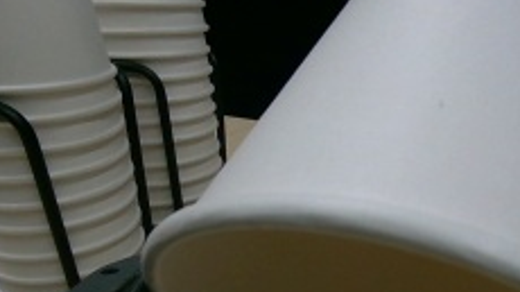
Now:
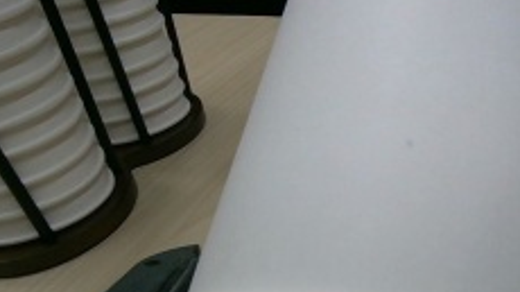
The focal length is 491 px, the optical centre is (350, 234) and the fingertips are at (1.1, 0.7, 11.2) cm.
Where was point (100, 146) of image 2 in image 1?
[142, 225]
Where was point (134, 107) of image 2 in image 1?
[178, 195]
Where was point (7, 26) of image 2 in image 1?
[95, 118]
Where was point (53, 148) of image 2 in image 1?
[105, 223]
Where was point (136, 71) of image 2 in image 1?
[187, 164]
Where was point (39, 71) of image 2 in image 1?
[111, 156]
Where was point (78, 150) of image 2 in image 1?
[126, 228]
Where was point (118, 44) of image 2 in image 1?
[176, 140]
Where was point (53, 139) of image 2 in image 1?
[108, 215]
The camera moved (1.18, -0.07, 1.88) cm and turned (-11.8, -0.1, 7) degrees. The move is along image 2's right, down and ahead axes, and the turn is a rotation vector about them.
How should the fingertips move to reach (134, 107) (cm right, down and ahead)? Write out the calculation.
Match in image 1: (178, 195)
Lens distortion: small
Without the rotation = (178, 195) rotated by (11.8, 0.1, -7) degrees = (163, 113)
Shift in x = 163 - 134 = 29 px
Pixels from centre = 163 - 350 = -187 px
Depth = (focal length · move right - pixels from centre · move ahead) / shift = (491 · 1.18 - (-187) · 1.88) / 29 = (579.38 - (-351.56)) / 29 = 930.94 / 29 = 32.1 cm
Right of the camera = (x - centre x) · depth / focal length = (134 - 350) · 32.1 / 491 = -14.1 cm
Down from the camera = (y - centre y) · depth / focal length = (107 - 234) · 32.1 / 491 = -8.3 cm
From the fingertips = (right, down, depth) - fingertips = (-14.1, -8.3, 32.1) - (1.1, 0.7, 11.2) = (-15.2, -9.0, 20.9) cm
Would closing now pinch that exact spot? no
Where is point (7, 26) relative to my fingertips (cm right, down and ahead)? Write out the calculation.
Match in image 1: (95, 118)
Lens distortion: small
Without the rotation = (95, 118) rotated by (11.8, 0.1, -7) degrees = (60, 40)
Shift in x = 60 - 7 = 53 px
Pixels from centre = 60 - 350 = -290 px
Depth = (focal length · move right - pixels from centre · move ahead) / shift = (491 · 1.18 - (-290) · 1.88) / 53 = (579.38 - (-545.2)) / 53 = 1124.58 / 53 = 21.2 cm
Right of the camera ≈ -15.0 cm
Down from the camera ≈ -9.1 cm
From the fingertips = (right, down, depth) - fingertips = (-15.0, -9.1, 21.2) - (1.1, 0.7, 11.2) = (-16.1, -9.8, 10.0) cm
Would closing now pinch that exact spot? no
